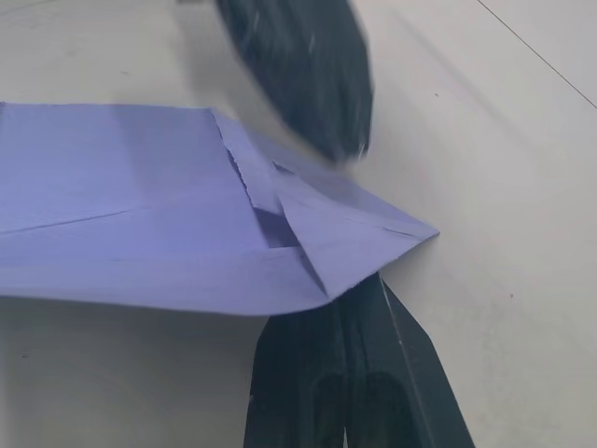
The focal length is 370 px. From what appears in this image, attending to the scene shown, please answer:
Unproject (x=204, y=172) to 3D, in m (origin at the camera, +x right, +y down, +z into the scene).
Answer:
(-0.033, -0.017, 0.130)

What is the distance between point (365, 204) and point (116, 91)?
11.0 cm

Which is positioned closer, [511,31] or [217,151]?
[217,151]

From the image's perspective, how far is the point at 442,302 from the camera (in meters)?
0.11

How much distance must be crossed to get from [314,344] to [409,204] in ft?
0.25

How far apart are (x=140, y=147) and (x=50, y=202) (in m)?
0.04

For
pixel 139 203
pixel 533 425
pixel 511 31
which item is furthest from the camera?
pixel 511 31

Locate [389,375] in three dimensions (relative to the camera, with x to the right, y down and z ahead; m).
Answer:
(0.014, 0.024, 0.057)

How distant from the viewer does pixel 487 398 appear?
0.313ft

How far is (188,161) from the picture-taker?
132 mm

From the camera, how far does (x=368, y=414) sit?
59 mm

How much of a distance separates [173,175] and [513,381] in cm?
12.3

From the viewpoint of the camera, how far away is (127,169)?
12.9 cm

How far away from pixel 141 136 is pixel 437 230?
0.366ft

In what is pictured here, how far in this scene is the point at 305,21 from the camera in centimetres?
8.7

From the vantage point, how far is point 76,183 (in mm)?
123

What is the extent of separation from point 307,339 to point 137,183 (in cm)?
9.1

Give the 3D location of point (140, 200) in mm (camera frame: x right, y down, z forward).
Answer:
(-54, -7, 123)

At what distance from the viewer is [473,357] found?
0.10 metres

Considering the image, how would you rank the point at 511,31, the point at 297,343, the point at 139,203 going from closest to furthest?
1. the point at 297,343
2. the point at 139,203
3. the point at 511,31

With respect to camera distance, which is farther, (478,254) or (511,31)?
(511,31)

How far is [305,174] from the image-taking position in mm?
125

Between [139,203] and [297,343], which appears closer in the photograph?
[297,343]
